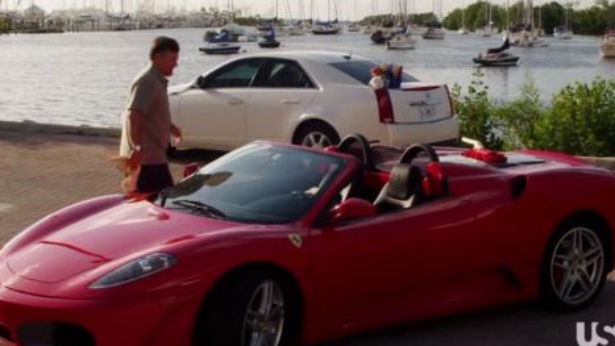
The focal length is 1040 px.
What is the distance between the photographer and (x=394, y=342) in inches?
255

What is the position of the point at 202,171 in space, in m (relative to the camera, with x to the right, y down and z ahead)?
(-0.73, -0.01, 7.16)

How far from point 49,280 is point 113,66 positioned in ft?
238

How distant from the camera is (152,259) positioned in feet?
18.2

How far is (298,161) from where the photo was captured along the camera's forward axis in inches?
268

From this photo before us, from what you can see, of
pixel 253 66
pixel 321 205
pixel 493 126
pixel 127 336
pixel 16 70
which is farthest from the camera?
pixel 16 70

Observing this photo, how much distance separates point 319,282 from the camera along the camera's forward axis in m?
5.98

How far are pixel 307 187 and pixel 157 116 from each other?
1.99 m

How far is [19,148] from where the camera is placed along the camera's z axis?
1534cm

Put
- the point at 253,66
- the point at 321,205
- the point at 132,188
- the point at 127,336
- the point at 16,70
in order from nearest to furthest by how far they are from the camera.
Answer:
the point at 127,336 → the point at 321,205 → the point at 132,188 → the point at 253,66 → the point at 16,70

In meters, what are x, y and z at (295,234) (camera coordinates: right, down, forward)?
(-0.07, 0.35, 5.93)

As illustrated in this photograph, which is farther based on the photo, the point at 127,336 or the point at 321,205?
the point at 321,205

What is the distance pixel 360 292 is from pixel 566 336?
4.85 feet

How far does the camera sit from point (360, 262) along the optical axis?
20.3 ft

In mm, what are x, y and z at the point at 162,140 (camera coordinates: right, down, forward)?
(-1122, -255, 8058)

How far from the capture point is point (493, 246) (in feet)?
22.3

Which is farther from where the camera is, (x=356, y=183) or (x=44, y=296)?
(x=356, y=183)

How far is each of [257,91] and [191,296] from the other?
8.53m

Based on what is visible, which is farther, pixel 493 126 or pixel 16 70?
pixel 16 70

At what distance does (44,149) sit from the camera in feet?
50.1

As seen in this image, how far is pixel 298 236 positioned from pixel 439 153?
6.94ft

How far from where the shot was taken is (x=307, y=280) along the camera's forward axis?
592cm

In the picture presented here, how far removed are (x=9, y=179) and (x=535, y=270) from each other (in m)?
7.69
